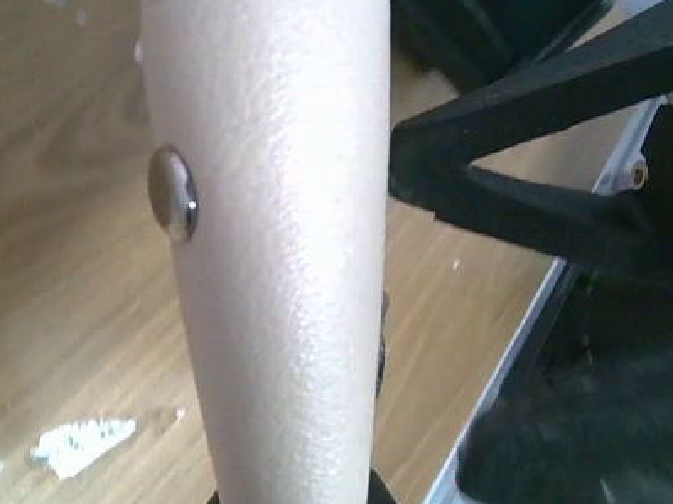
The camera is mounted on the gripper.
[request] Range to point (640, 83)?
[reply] About 11.5cm.
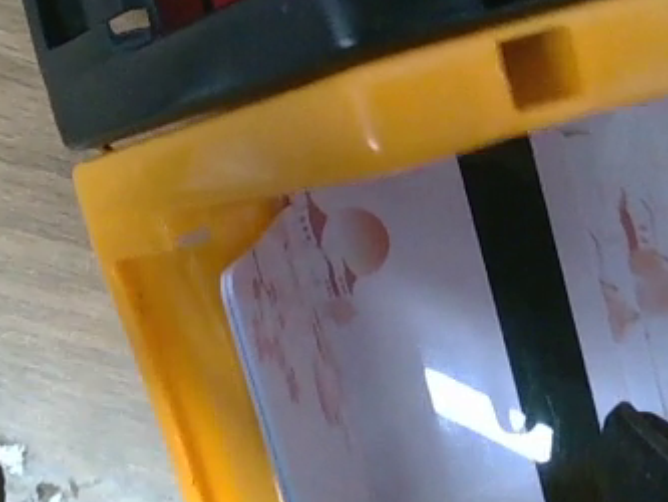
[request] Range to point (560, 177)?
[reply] About 13.8cm.
